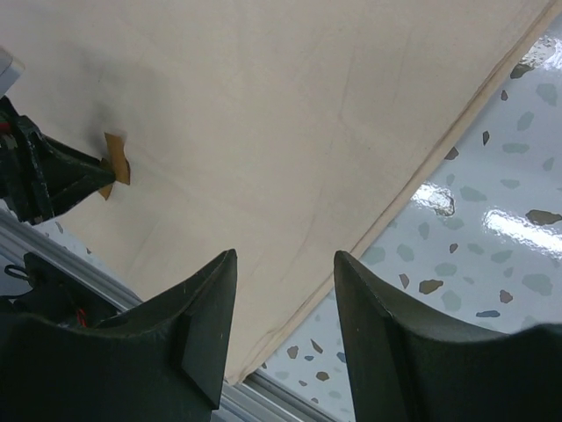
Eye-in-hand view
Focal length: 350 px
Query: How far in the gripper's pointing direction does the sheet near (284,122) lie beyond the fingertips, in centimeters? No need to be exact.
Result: About 15 centimeters.
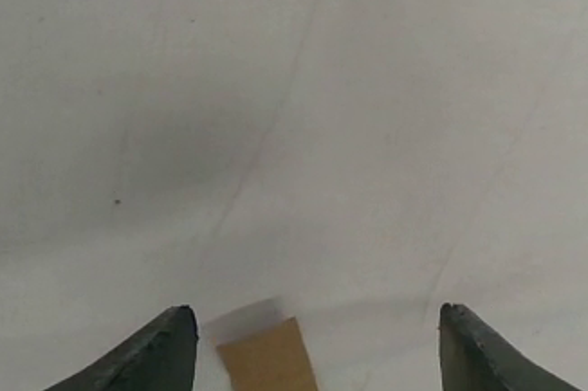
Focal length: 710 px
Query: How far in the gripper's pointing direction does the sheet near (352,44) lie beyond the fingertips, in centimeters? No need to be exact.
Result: About 8 centimeters.
